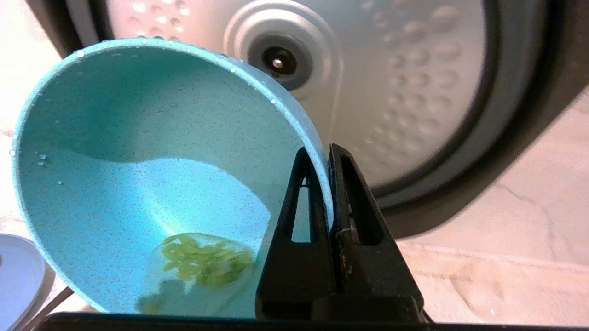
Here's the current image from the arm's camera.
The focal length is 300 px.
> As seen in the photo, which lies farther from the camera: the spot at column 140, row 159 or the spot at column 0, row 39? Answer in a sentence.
I'd go with the spot at column 0, row 39.
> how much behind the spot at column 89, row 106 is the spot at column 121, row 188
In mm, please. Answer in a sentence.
I'd say 27 millimetres.
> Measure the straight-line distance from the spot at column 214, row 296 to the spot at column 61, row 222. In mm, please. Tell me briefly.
Somewhere around 73 millimetres.
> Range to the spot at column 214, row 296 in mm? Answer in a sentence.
It's about 142 millimetres away.
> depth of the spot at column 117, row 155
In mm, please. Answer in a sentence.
I'd estimate 137 millimetres.
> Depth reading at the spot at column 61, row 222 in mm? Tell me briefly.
About 122 millimetres from the camera.
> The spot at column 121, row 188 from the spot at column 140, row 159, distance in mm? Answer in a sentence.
The distance is about 16 millimetres.
